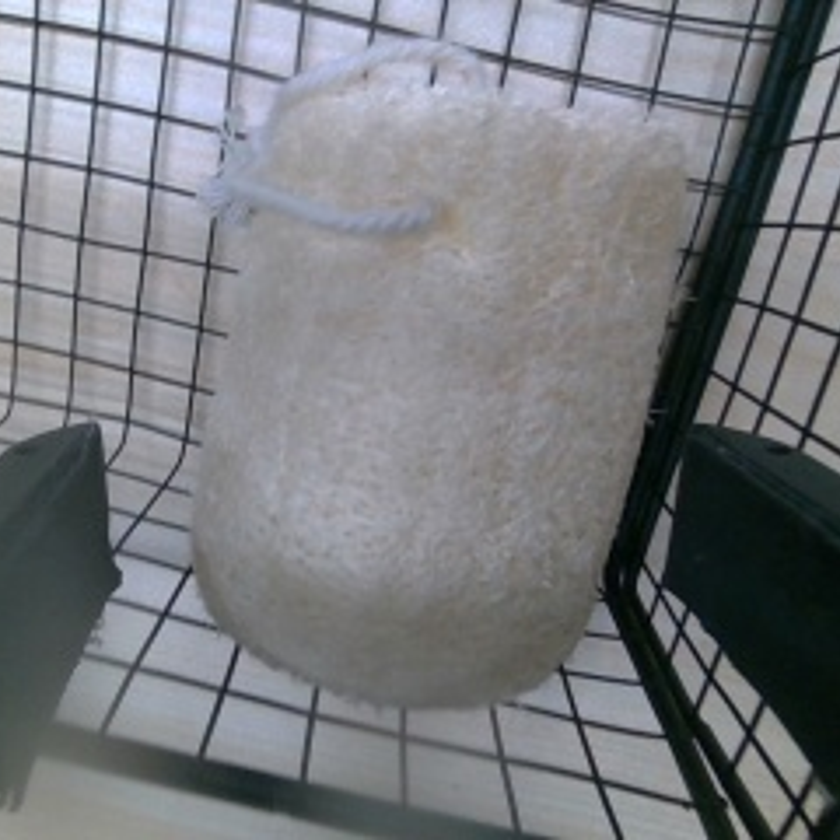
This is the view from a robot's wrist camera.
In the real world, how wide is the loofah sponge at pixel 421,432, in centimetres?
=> ~5.6 cm
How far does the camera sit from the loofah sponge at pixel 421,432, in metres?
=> ~0.091 m
